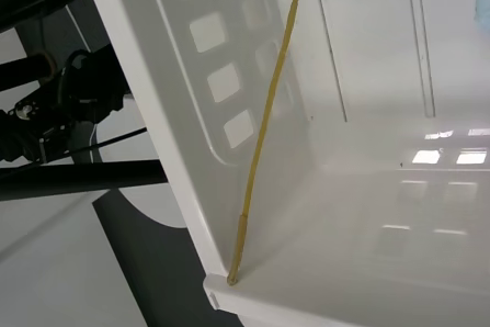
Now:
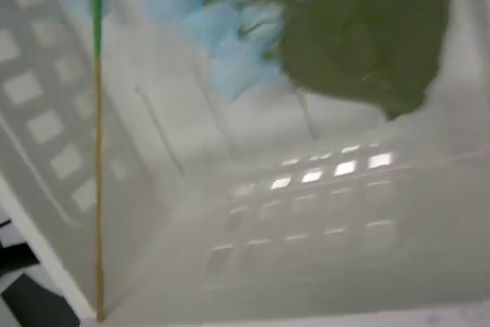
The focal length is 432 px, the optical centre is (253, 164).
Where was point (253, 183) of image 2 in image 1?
[441, 152]
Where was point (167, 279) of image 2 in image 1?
[316, 250]
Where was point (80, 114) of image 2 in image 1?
[246, 25]
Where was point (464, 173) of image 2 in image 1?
out of view
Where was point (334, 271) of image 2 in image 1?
out of view
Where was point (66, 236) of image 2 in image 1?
[210, 174]
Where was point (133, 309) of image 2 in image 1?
[272, 279]
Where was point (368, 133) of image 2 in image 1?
out of view
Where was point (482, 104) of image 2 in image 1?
out of view
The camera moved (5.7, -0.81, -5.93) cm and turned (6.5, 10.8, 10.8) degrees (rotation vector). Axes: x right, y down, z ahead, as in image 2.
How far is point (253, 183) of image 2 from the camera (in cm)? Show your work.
Match in image 1: (441, 152)
Lens distortion: small
With the camera's turn undone = (441, 152) rotated by (-6.5, -10.8, -10.8) degrees = (350, 175)
Parallax in x = 350 − 253 = 97 px
Pixels from centre = 350 − 253 = 97 px
Depth = (focal length × move right − pixels from centre × move ahead) / parallax = (432 × 5.7 − 97 × (-5.93)) / 97 = (2462.4 − (-575.21)) / 97 = 3037.61 / 97 = 31.3 cm
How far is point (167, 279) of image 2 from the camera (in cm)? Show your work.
Match in image 1: (316, 250)
Lens distortion: small
With the camera's turn undone = (316, 250) rotated by (-6.5, -10.8, -10.8) degrees = (255, 295)
Parallax in x = 255 − 167 = 88 px
Pixels from centre = 255 − 253 = 2 px
Depth = (focal length × move right − pixels from centre × move ahead) / parallax = (432 × 5.7 − 2 × (-5.93)) / 88 = (2462.4 − (-11.86)) / 88 = 2474.26 / 88 = 28.1 cm
